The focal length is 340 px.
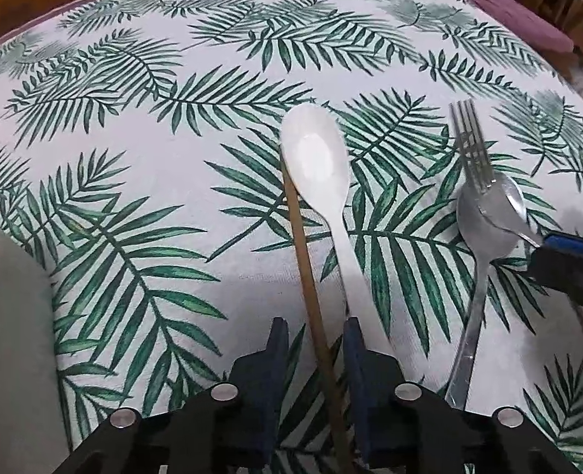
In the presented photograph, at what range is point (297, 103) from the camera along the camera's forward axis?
209 mm

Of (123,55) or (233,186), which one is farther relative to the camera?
(123,55)

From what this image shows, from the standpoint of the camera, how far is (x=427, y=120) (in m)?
0.207

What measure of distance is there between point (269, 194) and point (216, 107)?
0.084m

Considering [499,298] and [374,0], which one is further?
[374,0]

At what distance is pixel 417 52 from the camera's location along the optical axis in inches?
10.26

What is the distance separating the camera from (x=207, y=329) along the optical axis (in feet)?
0.442

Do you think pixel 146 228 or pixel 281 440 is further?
pixel 146 228

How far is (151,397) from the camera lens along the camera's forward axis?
0.119 metres

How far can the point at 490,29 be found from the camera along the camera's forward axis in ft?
1.073

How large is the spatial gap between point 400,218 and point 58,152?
0.743ft

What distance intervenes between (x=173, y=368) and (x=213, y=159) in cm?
11.3

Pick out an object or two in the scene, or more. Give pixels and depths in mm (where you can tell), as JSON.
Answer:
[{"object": "metal spoon", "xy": [483, 226]}, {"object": "white spoon", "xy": [320, 162], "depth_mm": 171}, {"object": "wooden chopstick", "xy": [312, 288], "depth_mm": 145}, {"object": "grey utensil tray", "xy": [17, 310]}]

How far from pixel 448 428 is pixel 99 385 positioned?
0.135 meters

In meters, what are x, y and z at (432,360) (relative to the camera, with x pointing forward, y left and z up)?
(0.128, -0.060, -0.053)

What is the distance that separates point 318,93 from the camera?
0.217 metres

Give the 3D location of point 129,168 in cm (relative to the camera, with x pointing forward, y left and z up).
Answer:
(18.0, 9.6, 4.1)

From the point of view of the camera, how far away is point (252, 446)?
6.4cm
